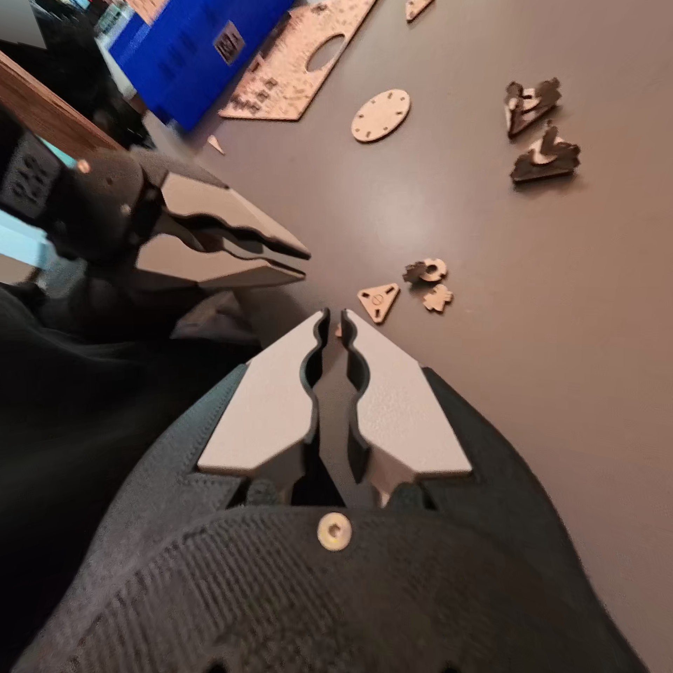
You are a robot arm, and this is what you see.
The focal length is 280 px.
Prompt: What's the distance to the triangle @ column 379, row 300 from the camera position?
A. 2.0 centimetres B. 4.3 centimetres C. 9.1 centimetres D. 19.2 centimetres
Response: D. 19.2 centimetres

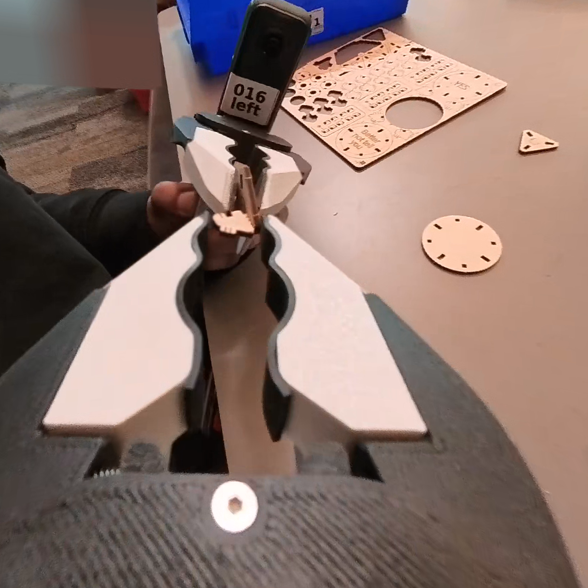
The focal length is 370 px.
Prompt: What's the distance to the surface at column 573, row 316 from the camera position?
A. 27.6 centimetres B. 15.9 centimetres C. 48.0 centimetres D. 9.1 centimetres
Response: A. 27.6 centimetres

